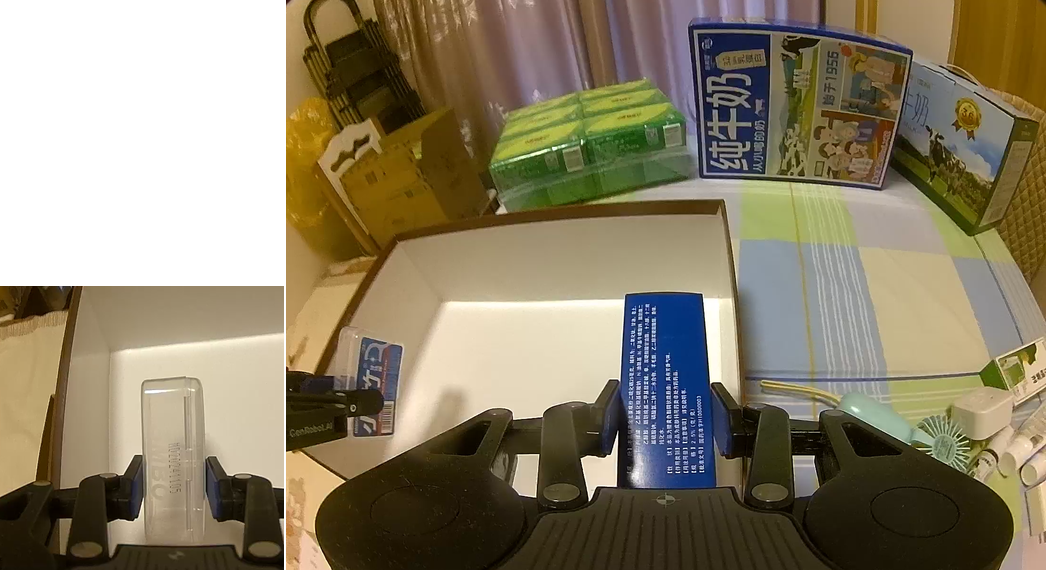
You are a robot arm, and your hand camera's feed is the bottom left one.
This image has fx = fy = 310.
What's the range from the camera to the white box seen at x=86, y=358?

Approximately 24.1 cm

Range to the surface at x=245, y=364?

Approximately 30.0 cm

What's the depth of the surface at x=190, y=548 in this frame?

Approximately 6.5 cm

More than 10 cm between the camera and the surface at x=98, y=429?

Yes

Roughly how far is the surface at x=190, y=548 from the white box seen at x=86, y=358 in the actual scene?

Approximately 20.3 cm

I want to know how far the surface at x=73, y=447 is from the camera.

Approximately 19.4 cm

